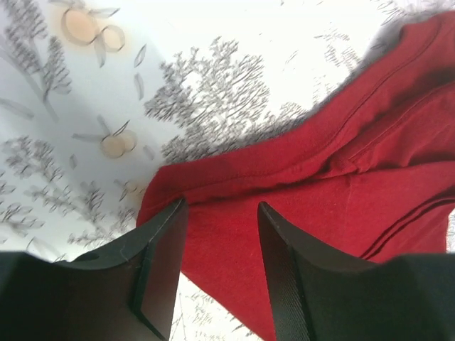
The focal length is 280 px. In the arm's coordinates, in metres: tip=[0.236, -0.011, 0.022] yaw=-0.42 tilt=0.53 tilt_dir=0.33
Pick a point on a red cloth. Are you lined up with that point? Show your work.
Red cloth: pixel (362, 177)
Where the gripper would land: (215, 201)
Offset right in the picture: about 0.098 m
Offset up in the picture: about -0.001 m
Picture right, in the arm's axes = (cos(yaw), sin(yaw)) = (cos(-0.42), sin(-0.42)) = (0.913, -0.408)
Picture up, in the arm's axes = (-sin(yaw), cos(yaw)) = (0.408, 0.913)
Move = offset right * picture right + offset up * picture up = 0.098 * (0.913, -0.408) + (-0.001) * (0.408, 0.913) = (0.089, -0.041) m
Goal = tip + move = (0.236, -0.011) + (0.089, -0.041) = (0.325, -0.052) m
Distance to move = sqrt(0.089^2 + (-0.041)^2) = 0.098 m
Lined up (within 0.02 m)? 0.098 >= 0.02, so no
